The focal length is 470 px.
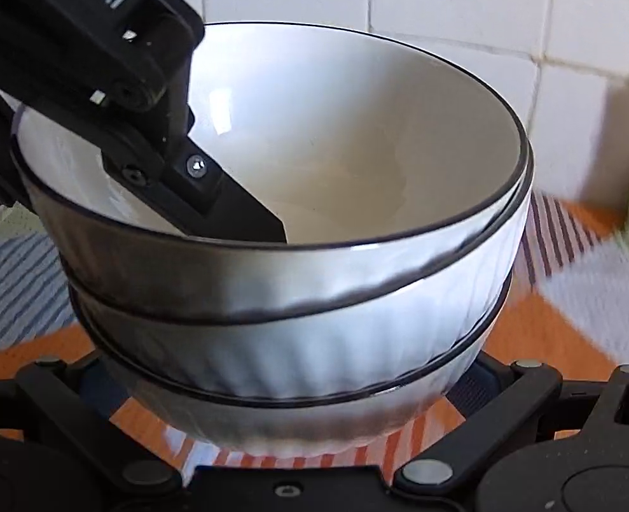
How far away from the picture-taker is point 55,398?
73 mm

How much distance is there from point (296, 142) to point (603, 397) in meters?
0.115

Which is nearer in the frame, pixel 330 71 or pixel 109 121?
pixel 109 121

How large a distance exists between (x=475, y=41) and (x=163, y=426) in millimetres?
359

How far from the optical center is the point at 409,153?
0.137m

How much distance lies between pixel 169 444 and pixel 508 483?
0.186 meters

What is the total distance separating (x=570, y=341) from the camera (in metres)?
0.262

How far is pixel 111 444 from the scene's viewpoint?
0.063 metres

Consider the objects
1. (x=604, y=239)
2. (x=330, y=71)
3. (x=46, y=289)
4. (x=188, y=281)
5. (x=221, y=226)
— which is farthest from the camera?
(x=604, y=239)

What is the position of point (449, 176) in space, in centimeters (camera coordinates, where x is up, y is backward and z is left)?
(2.1, -12.5, -3.7)

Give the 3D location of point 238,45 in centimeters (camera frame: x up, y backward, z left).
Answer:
(6.6, -13.7, 2.3)

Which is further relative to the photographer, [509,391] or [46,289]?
[46,289]

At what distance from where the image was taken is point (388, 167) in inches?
5.59

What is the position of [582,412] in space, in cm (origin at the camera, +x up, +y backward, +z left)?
(-3.3, -8.4, -5.6)

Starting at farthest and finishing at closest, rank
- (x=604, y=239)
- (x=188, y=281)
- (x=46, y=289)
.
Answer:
(x=604, y=239) → (x=46, y=289) → (x=188, y=281)

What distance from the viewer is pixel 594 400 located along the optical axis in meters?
0.083

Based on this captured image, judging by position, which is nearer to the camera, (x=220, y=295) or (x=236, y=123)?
(x=220, y=295)

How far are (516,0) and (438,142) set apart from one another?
289 millimetres

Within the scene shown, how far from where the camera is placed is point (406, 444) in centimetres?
21.1

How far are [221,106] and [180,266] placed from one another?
96 millimetres

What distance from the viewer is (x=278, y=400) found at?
0.253ft

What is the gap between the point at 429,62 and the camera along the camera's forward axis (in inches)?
4.99
